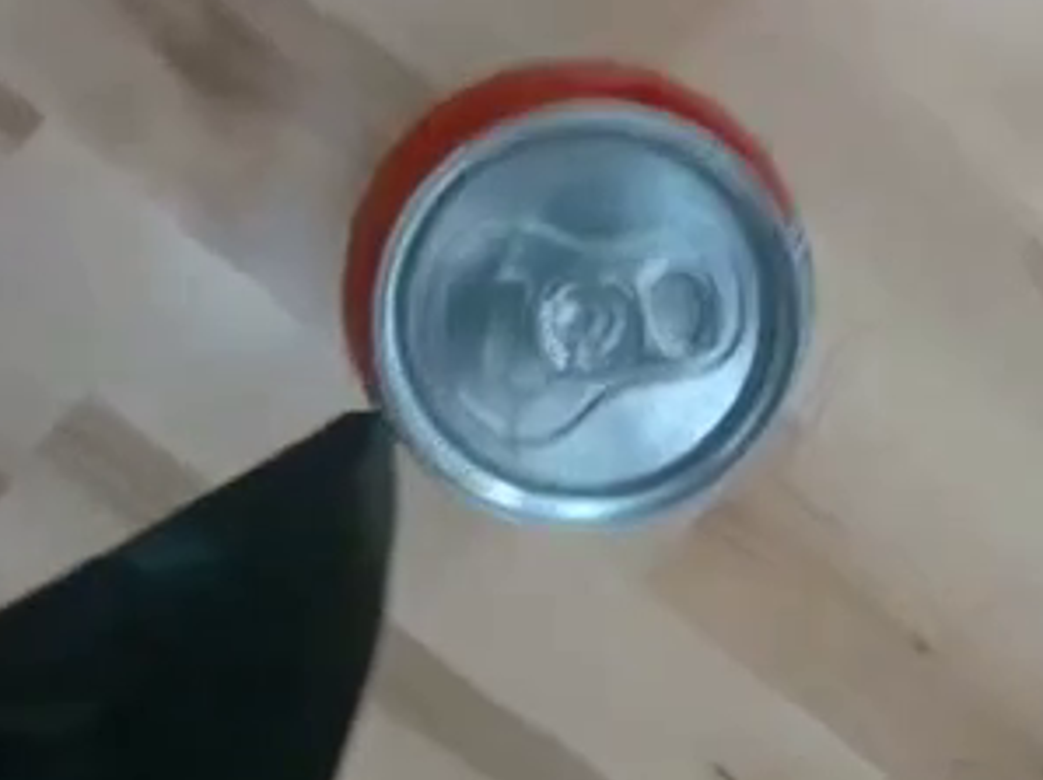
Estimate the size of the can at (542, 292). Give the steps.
Actual size ≈ 5.9 cm
Endpoints: (344, 292), (810, 292)
Apparent size = 810 - 344 = 466 px
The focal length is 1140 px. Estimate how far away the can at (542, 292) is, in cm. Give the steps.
Depth = focal length × actual size / apparent size = 1140 × 5.9 / 466 = 14.4 cm
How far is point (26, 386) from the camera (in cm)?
25.3
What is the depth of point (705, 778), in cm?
28.8
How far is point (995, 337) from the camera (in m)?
0.278
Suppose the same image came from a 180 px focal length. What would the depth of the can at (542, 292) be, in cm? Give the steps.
Depth = focal length × actual size / apparent size = 180 × 5.9 / 466 = 2.3 cm
